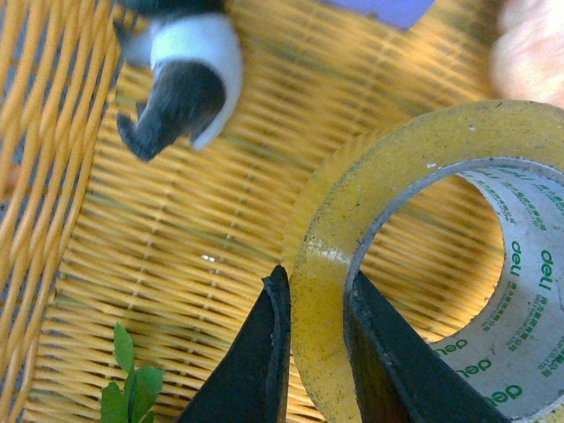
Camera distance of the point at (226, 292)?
16.3 cm.

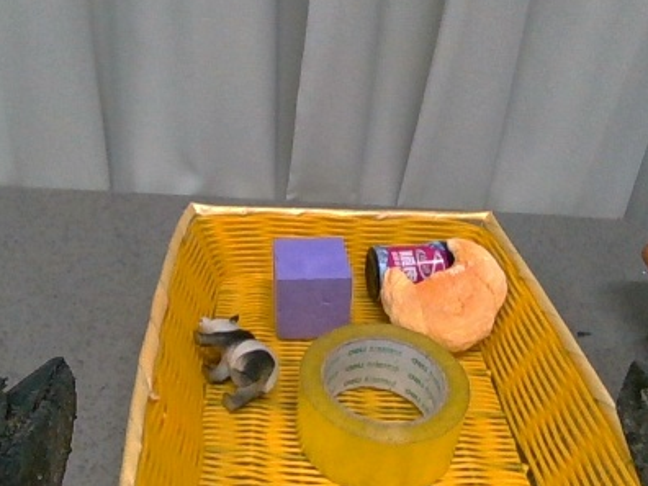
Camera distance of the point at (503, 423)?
46.9 cm.

